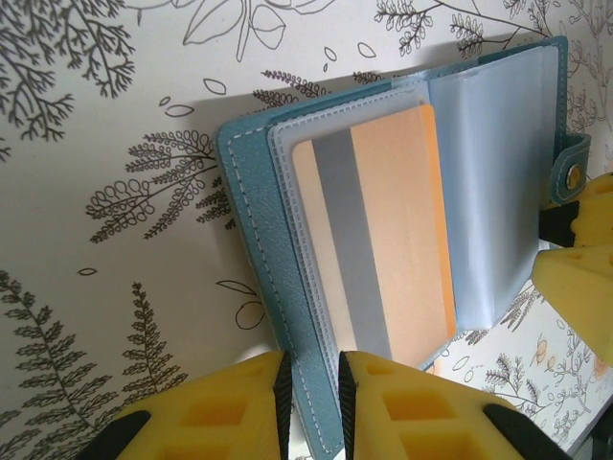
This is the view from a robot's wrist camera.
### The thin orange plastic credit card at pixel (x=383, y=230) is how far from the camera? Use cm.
10.7 centimeters

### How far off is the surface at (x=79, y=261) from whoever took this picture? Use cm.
7.6 centimeters

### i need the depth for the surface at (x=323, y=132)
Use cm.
9.1 centimeters

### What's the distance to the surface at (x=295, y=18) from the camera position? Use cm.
9.4 centimeters

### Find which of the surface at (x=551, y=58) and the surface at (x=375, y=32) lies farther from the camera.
The surface at (x=551, y=58)

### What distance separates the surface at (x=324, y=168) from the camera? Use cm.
9.3 centimeters

